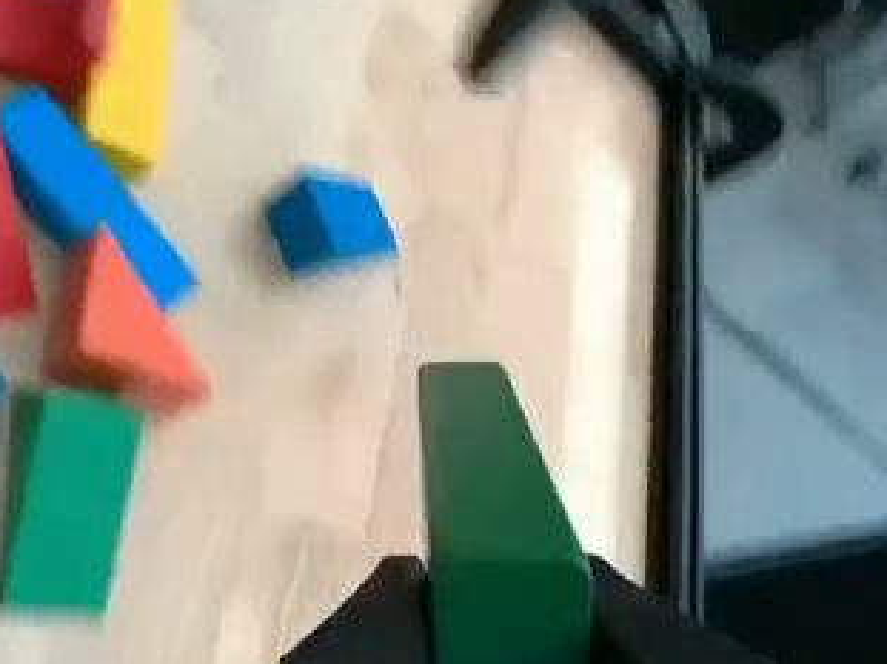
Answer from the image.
(1) Longest visible extent of the long green block seen at (75, 428)? Use centimeters. Use a full sentence.
Solution: The span of the long green block seen at (75, 428) along its longest direction is 5.9 cm.
(2) Does the long green block seen at (75, 428) stretch wider than 2 cm?
Solution: Yes.
(3) Estimate how far from the lens the long green block seen at (75, 428) is. Use centimeters. Use a full sentence.
Solution: The z-distance from the camera to the long green block seen at (75, 428) is 24.9 cm.
